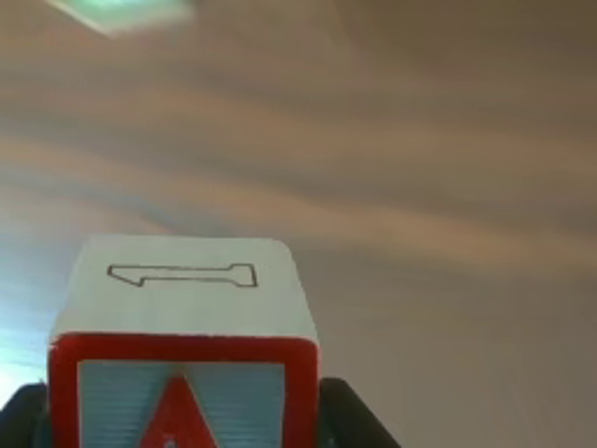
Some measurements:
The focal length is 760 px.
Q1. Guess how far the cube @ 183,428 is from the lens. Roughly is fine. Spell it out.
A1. Three inches.

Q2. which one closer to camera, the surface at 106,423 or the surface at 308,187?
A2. The surface at 106,423.

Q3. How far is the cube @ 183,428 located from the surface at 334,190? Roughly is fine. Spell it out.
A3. Six inches.

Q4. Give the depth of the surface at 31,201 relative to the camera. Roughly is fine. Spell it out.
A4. Nine inches.

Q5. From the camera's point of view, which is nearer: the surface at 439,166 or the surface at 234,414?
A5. The surface at 234,414.

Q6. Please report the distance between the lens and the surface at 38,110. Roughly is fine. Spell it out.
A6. Nine inches.

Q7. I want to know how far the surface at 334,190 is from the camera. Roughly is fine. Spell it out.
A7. Nine inches.

